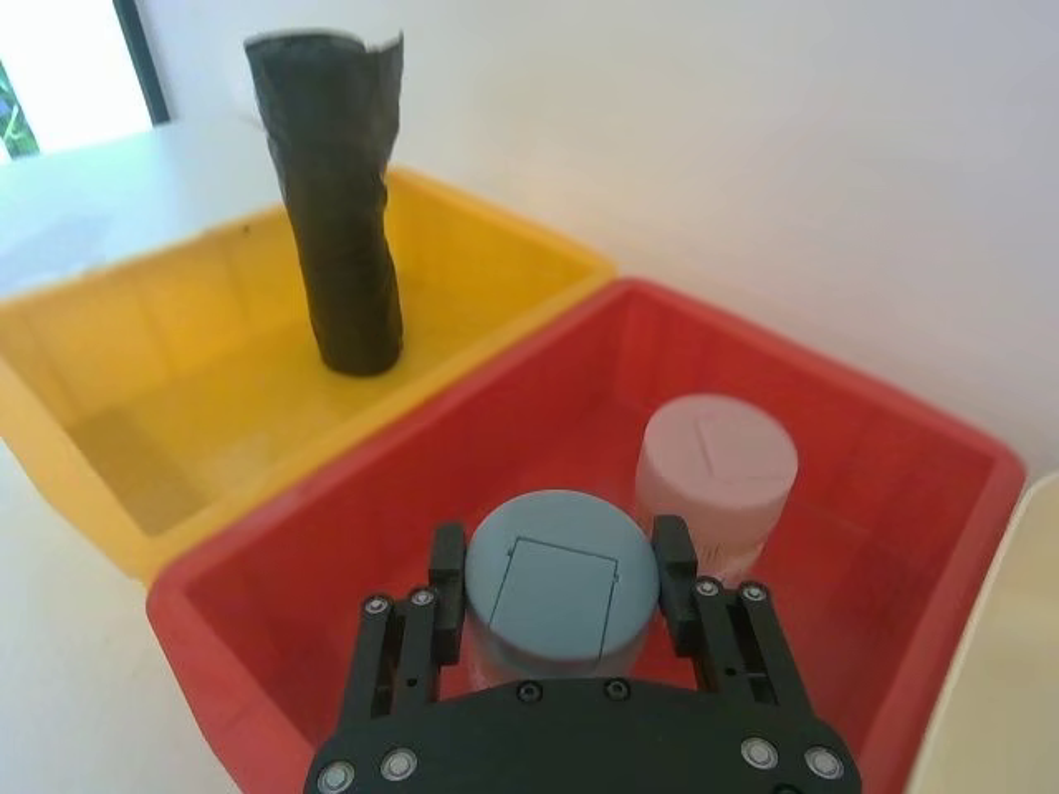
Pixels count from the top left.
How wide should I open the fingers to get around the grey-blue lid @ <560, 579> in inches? Approximately 1.7 inches.
